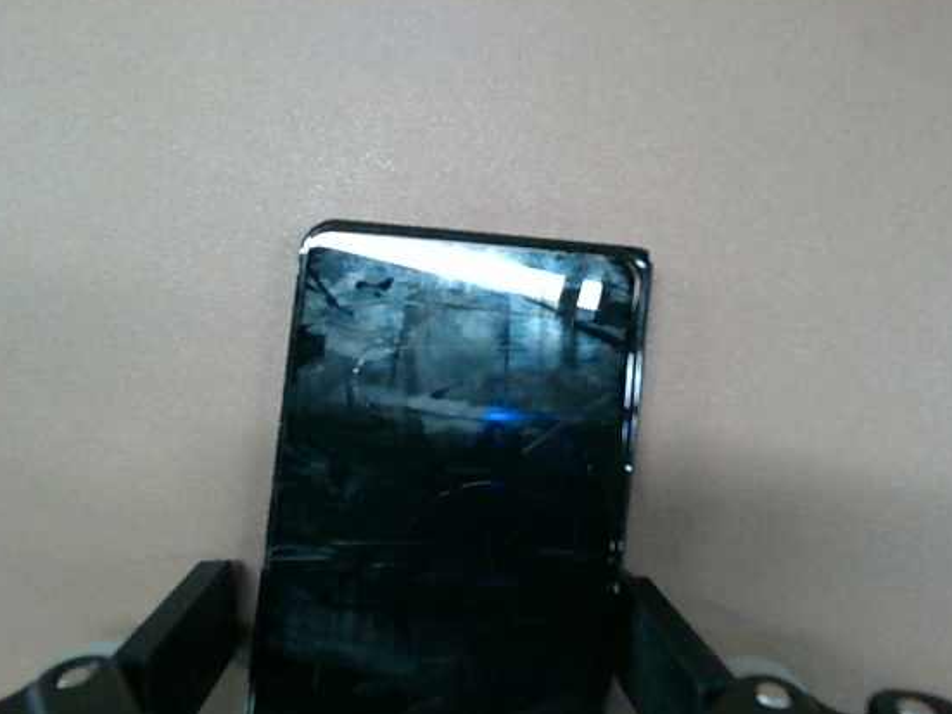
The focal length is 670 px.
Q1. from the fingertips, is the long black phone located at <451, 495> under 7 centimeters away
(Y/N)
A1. Y.

